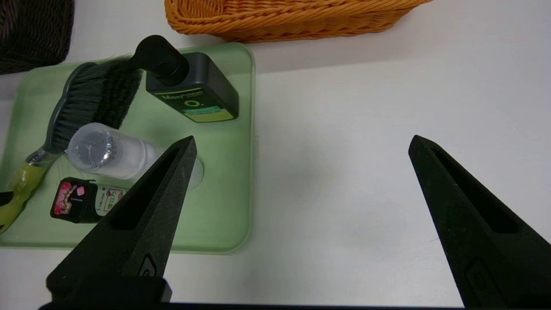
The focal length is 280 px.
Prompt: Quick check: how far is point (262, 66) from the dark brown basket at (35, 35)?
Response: 12.6 inches

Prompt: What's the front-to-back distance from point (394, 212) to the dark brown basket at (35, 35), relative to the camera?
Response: 3.5 inches

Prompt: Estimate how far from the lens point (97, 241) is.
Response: 2.7 inches

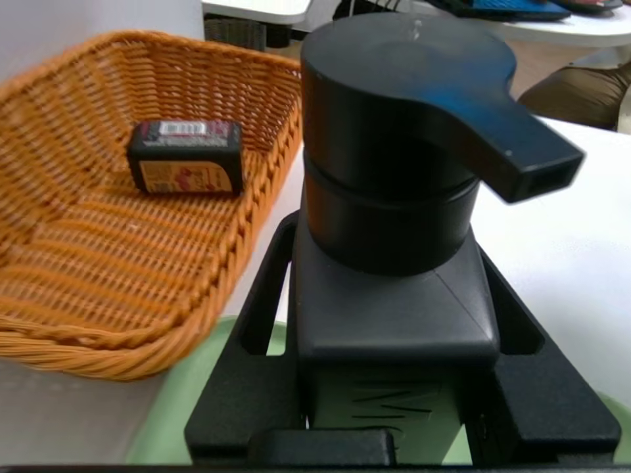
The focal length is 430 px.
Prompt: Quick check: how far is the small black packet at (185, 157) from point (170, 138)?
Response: 0.7 inches

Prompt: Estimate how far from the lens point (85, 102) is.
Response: 13.2 inches

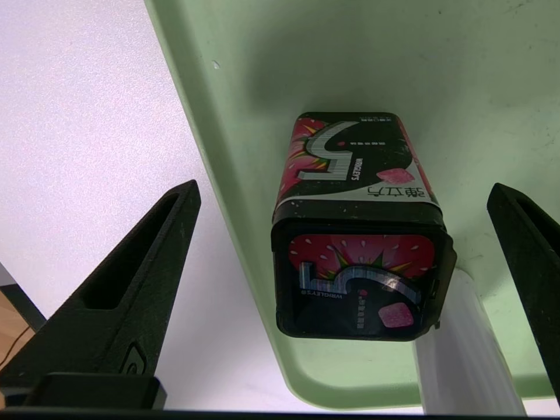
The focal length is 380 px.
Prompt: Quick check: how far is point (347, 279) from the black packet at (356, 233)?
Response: 0.5 inches

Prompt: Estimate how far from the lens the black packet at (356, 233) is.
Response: 3.4 inches

